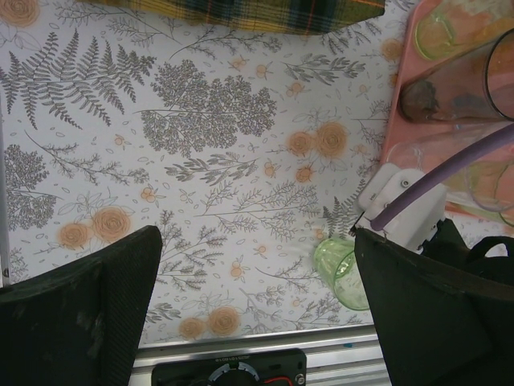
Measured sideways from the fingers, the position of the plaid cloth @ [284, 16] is 2.9 cm right.
